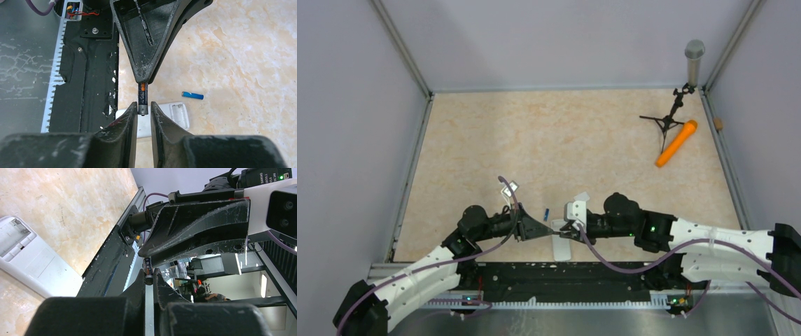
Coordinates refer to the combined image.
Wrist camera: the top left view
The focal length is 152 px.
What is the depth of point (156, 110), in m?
0.118
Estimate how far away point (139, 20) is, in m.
0.137
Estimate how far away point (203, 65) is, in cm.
33.8
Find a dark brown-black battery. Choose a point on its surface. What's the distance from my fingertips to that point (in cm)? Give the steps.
Where the fingertips would meet: at (144, 105), depth ~ 14.9 cm
Dark brown-black battery: at (143, 96), depth ~ 14.1 cm
Ahead = object depth - fingertip depth = 14.1 - 14.9 = -0.8 cm
Right of the fingertips ~ -0.1 cm
Down from the fingertips ~ -1.0 cm
Straight-line distance = sqrt(ahead**2 + right**2 + down**2) = sqrt((-0.8)**2 + (-0.1)**2 + (-1.0)**2) = 1.3 cm
